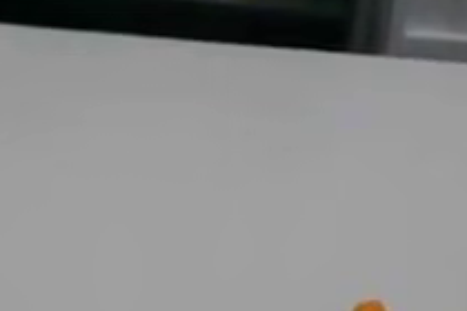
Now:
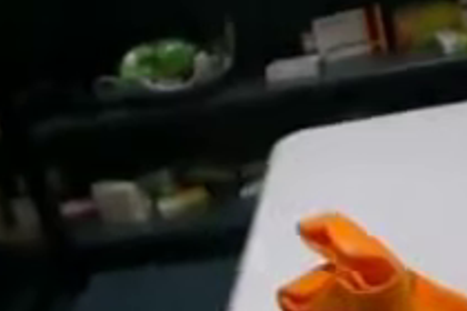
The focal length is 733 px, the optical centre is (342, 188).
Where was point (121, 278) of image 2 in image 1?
out of view
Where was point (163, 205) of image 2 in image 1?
out of view
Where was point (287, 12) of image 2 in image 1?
out of view
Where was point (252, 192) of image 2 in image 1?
out of view
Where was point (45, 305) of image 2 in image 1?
out of view
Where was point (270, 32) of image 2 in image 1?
out of view
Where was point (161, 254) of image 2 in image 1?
out of view
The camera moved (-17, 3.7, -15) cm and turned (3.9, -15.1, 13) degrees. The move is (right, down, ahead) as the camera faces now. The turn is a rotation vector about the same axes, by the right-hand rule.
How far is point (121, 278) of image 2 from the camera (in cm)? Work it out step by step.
Same point in image 1: out of view, so can't triangulate
Depth by eye ≈ 212.1 cm
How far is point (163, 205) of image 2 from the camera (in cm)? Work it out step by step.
Same point in image 1: out of view, so can't triangulate
Depth by eye ≈ 206.9 cm
